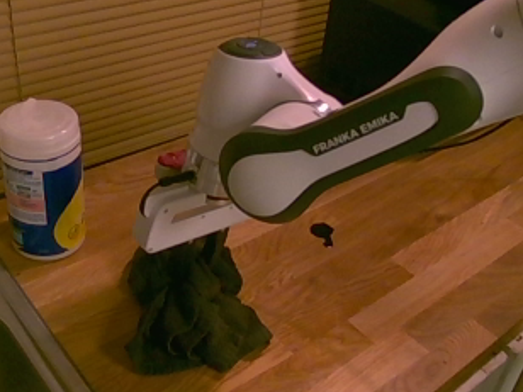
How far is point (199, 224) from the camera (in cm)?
82.4
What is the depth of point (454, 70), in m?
0.562
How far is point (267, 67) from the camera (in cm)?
70.5
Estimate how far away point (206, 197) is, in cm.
80.1
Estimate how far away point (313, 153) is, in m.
0.617
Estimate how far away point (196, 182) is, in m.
0.788
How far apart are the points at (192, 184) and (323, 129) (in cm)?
23.4
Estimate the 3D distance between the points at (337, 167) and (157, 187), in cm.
23.5
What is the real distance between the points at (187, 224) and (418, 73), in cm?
34.8
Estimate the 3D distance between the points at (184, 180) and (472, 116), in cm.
33.7
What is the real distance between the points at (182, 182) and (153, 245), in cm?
8.2
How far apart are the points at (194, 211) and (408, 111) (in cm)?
31.8
